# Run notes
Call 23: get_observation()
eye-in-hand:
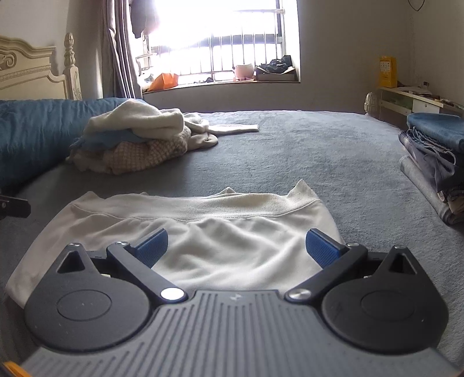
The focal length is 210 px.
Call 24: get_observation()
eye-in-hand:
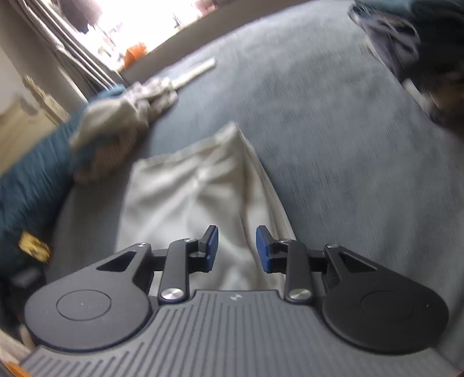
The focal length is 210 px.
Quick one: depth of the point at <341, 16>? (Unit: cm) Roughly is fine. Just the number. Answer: 49
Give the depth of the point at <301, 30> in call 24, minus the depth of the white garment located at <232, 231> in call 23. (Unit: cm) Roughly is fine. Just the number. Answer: 23
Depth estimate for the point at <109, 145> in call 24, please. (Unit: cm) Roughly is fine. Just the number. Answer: 57
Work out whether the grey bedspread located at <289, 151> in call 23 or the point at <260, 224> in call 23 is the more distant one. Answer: grey bedspread located at <289, 151> in call 23
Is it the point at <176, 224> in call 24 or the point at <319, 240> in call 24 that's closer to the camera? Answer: point at <319, 240> in call 24
